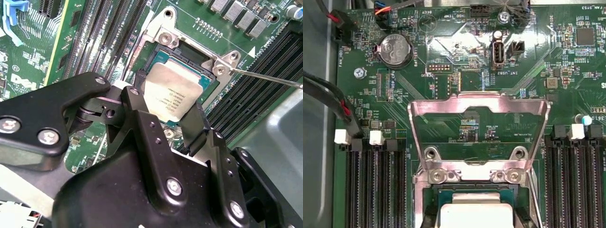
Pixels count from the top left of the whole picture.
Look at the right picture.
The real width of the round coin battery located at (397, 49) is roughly 2.3 centimeters.
